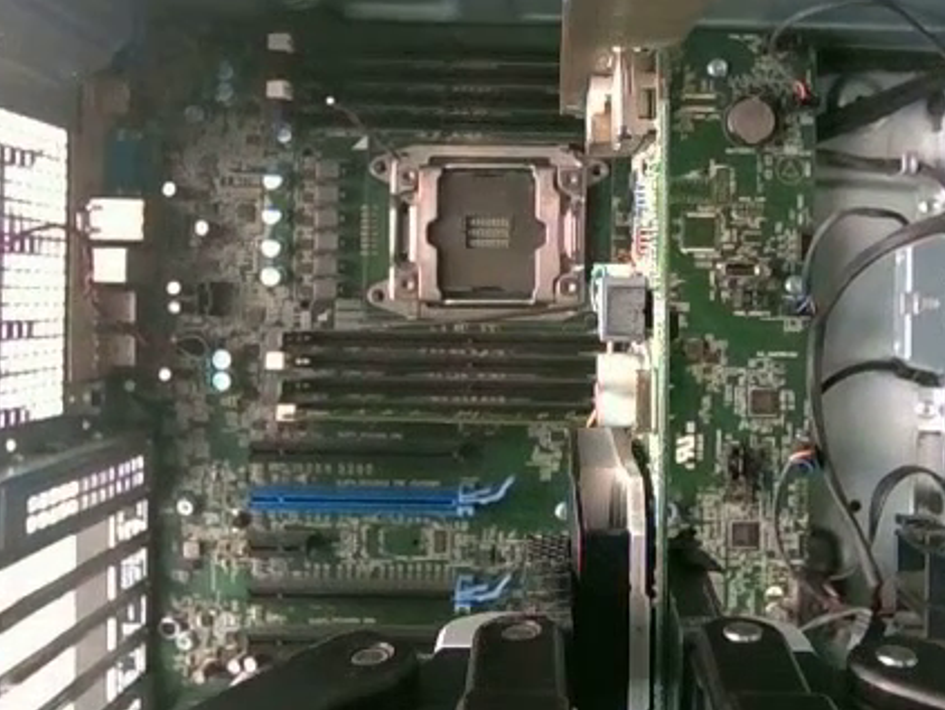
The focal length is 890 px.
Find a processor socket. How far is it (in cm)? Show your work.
Position in the image: (484, 218)
Endpoints: (390, 231), (583, 231)
Span in pixels = 583 − 390 = 193 px
True span ≈ 8.3 cm
Distance from the camera = focal length × true span / span in pixels = 890 × 8.3 / 193 = 38.3 cm
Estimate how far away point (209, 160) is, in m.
0.38
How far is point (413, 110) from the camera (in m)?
0.38
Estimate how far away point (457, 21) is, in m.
0.38
